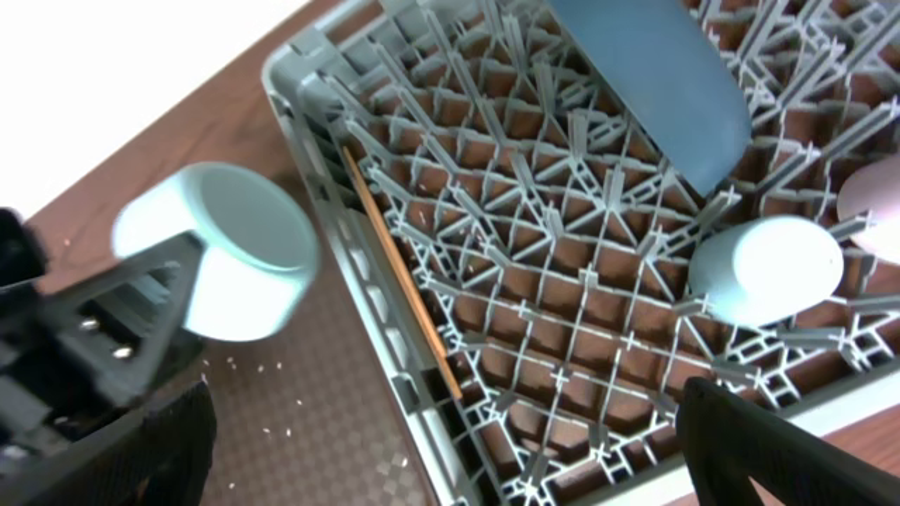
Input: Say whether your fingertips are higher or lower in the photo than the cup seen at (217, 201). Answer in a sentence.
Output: The fingertips are lower in the photo.
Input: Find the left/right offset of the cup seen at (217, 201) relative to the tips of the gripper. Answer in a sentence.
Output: The left-right offset of the cup seen at (217, 201) with respect to the end effector is 13.0cm left.
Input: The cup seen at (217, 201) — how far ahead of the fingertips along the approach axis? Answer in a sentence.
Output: The forward offset of the cup seen at (217, 201) from the gripper's fingertips along the approach axis is 17.1cm.
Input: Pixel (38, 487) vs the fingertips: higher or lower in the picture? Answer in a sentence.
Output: Pixel (38, 487) is lower in the picture.
